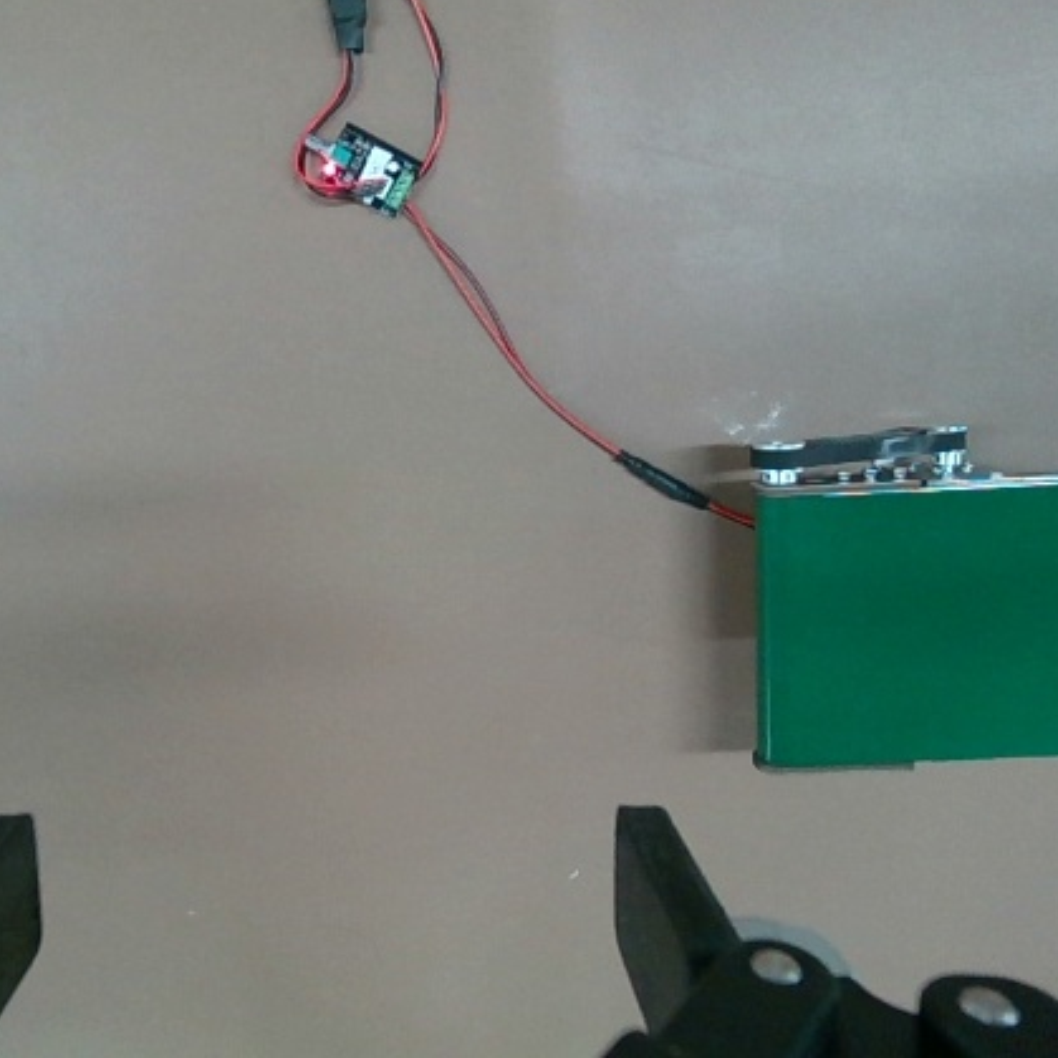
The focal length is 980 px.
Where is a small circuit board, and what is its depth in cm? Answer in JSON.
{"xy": [377, 172], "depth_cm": 54.5}
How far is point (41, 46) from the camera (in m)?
0.555
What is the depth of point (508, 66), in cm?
54.4
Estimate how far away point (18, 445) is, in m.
0.592
